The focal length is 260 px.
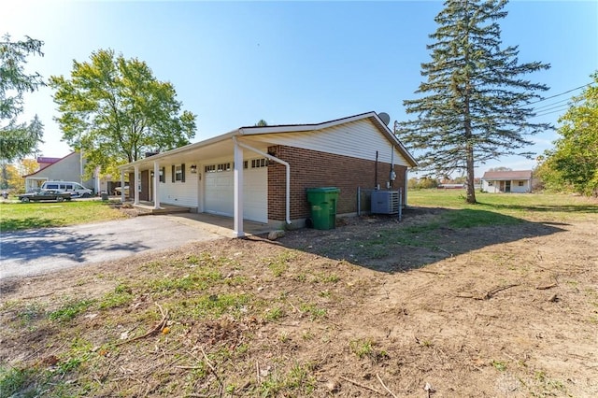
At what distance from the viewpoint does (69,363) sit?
2.07m

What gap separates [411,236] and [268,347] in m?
5.90

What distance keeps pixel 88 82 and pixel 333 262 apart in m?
25.3

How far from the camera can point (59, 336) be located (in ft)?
8.09

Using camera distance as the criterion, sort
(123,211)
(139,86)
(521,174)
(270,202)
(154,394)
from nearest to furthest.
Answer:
1. (154,394)
2. (270,202)
3. (123,211)
4. (139,86)
5. (521,174)

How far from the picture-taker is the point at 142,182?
20.1 m

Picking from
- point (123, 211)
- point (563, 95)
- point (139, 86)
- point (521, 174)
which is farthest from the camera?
point (521, 174)

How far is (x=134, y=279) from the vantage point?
3939mm

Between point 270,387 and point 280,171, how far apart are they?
6481mm

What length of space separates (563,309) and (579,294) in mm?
735

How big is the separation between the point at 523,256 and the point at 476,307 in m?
3.29

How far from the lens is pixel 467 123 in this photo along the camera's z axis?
1814 cm

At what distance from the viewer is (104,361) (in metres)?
2.12

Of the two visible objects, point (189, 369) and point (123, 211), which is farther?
point (123, 211)

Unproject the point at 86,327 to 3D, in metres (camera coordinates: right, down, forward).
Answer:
(-2.15, 1.30, 2.62)

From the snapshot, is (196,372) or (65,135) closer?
(196,372)

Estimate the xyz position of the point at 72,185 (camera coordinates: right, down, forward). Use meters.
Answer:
(-23.04, -1.38, 26.42)

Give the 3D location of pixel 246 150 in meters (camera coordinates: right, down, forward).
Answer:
(-1.87, -1.71, 9.22)

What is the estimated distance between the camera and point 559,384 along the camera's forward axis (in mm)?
1854

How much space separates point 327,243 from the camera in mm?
6305

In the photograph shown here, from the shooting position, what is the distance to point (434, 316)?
9.48ft

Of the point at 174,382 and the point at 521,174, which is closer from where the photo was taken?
the point at 174,382

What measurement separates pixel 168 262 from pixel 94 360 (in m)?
2.73
